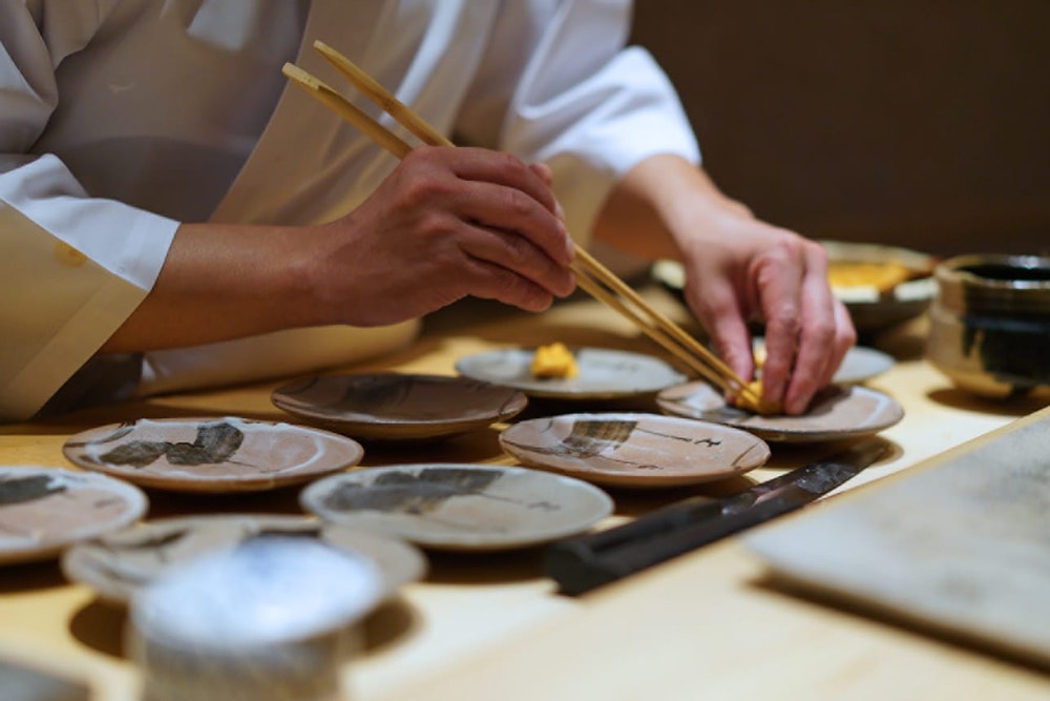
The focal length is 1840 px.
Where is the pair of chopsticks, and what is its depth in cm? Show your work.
Pixel: (581, 264)
Opposite edges: (287, 66), (757, 403)
Apparent size = √((757 − 287)² + (403 − 66)²) = 578 px
True size ≈ 26.1 cm
Distance from the camera = focal length × true size / apparent size = 1840 × 26.1 / 578 = 83.1 cm
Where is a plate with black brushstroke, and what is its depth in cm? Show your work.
Pixel: (218, 533)
Opposite edges: (64, 555), (414, 545)
Apparent size = √((414 − 64)² + (555 − 545)²) = 350 px
True size ≈ 11.2 cm
Distance from the camera = focal length × true size / apparent size = 1840 × 11.2 / 350 = 58.9 cm
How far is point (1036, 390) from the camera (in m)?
0.902
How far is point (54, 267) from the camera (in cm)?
75.6
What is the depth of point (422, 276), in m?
0.770
